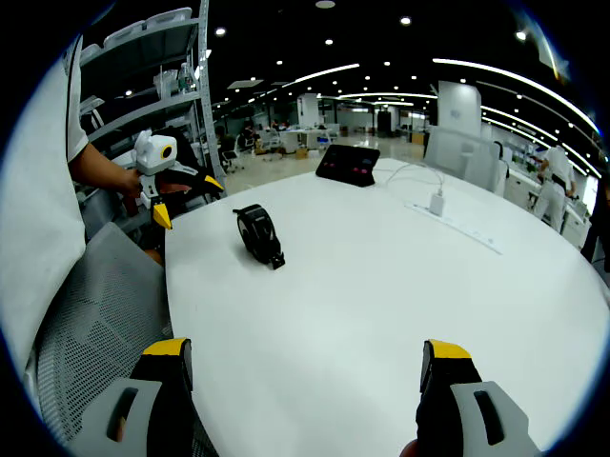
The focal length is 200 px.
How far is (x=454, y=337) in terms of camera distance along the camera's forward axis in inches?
7.33

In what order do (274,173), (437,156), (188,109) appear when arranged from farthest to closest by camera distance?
(274,173) > (188,109) > (437,156)

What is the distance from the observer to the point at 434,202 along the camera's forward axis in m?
0.439

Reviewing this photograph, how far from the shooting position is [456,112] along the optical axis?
107.98 inches

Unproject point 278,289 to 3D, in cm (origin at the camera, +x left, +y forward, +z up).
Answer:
(4.0, 28.1, -6.9)

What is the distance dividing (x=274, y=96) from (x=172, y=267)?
19.480 feet

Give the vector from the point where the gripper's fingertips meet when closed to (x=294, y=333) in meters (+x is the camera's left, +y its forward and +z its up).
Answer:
(0.019, 0.096, -0.047)

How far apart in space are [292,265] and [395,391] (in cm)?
23.9

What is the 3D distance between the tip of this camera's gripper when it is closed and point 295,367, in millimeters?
95

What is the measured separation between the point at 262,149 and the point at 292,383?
4901 mm

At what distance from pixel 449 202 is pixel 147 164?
2.534 feet

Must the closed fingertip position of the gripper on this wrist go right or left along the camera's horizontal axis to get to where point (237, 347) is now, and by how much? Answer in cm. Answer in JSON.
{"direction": "left", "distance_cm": 8.5}

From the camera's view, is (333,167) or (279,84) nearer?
(333,167)

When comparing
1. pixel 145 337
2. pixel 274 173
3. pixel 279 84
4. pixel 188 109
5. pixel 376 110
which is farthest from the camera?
pixel 376 110

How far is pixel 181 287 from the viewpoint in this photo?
0.290m

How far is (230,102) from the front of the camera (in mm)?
4271

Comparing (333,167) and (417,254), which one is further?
(333,167)

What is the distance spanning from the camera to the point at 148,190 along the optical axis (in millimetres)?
252

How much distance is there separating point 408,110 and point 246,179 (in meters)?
4.752

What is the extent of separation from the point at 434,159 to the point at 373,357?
3.800 ft

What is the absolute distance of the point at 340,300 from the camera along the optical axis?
0.260 m

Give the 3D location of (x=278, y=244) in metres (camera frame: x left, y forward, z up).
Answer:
(0.046, 0.329, -0.004)

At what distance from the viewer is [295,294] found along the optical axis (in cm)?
27.3

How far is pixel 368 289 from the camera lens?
27.1 centimetres

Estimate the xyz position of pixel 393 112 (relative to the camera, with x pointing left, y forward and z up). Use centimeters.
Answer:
(-241.1, 442.8, 361.3)

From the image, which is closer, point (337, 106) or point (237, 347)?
point (237, 347)

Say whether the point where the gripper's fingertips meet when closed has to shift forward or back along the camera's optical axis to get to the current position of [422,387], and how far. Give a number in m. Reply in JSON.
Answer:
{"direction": "back", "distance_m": 0.055}
